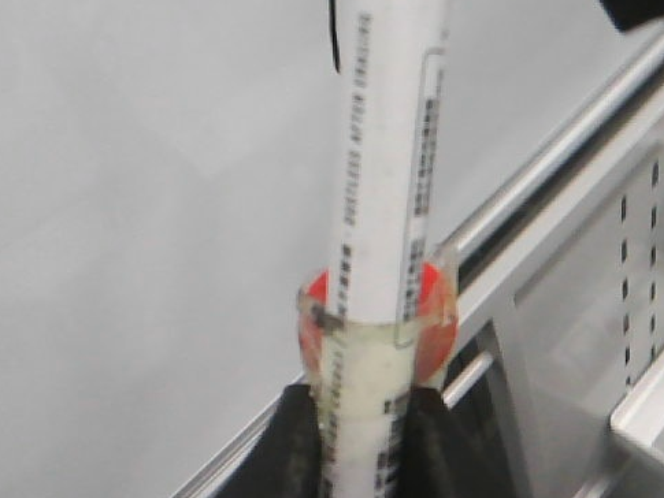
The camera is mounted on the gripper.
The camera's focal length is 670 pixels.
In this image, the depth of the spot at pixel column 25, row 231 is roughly 20 centimeters.
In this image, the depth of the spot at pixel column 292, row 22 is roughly 23 centimeters.
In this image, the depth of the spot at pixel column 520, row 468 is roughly 50 centimeters.
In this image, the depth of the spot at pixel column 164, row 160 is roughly 21 centimeters.
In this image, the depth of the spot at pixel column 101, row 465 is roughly 25 centimeters.
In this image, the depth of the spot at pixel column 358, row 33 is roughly 9 centimeters.
